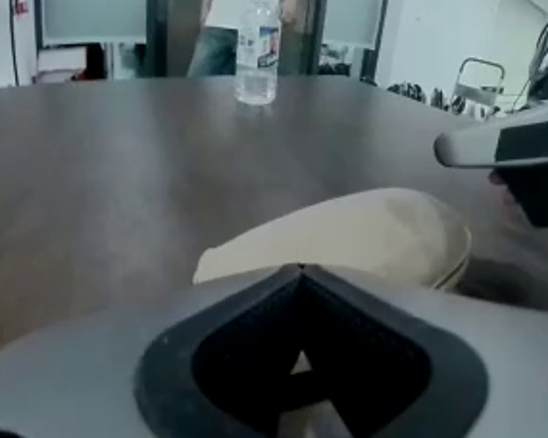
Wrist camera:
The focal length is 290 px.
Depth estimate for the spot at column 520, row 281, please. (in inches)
7.8 in.
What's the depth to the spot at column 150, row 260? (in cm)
20.4 cm.
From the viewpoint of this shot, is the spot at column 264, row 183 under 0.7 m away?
Yes.
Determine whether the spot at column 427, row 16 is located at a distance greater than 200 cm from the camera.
Yes.
